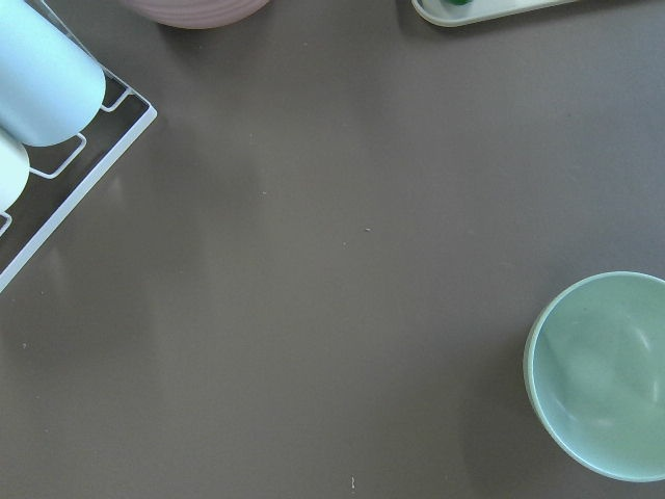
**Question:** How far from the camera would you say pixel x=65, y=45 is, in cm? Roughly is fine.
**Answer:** 30 centimeters.

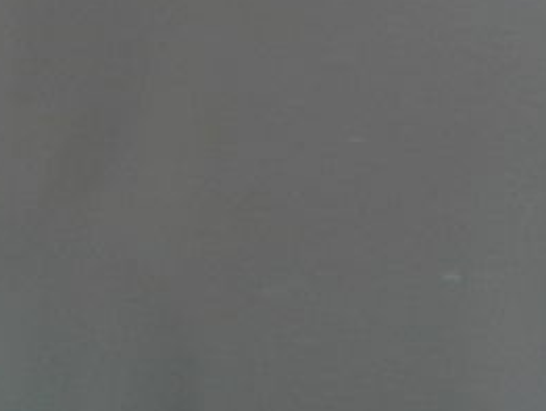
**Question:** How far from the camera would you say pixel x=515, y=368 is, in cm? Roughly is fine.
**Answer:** 32 centimeters.

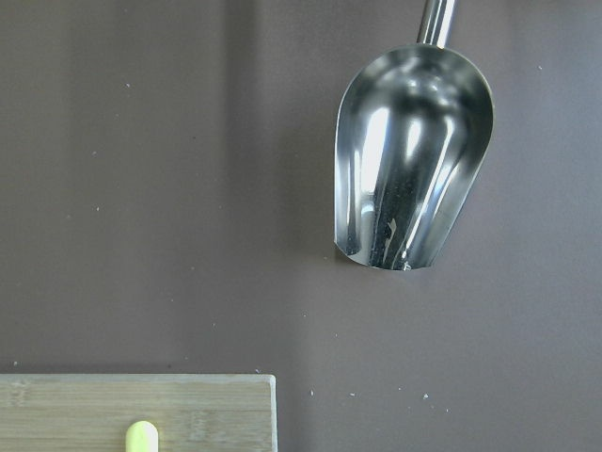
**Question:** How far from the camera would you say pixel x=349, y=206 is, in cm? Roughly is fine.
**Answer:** 29 centimeters.

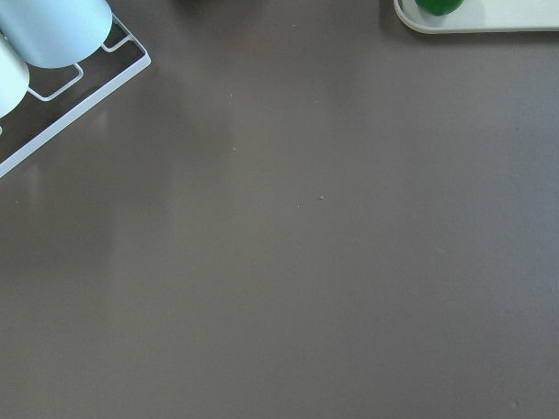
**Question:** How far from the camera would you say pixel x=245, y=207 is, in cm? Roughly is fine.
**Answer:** 38 centimeters.

